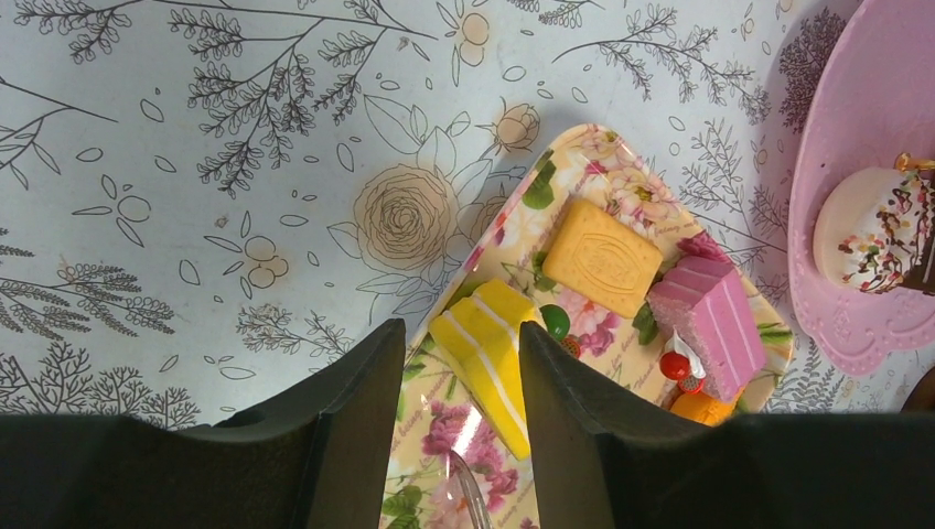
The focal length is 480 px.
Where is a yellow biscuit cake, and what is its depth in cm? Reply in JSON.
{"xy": [602, 261], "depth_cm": 20.1}
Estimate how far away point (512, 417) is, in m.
0.165
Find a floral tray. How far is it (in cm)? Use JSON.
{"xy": [589, 168], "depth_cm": 19.7}
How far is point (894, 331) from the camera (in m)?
0.319
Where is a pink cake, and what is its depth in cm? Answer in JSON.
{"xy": [699, 305], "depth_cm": 20.6}
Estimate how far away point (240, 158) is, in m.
0.148
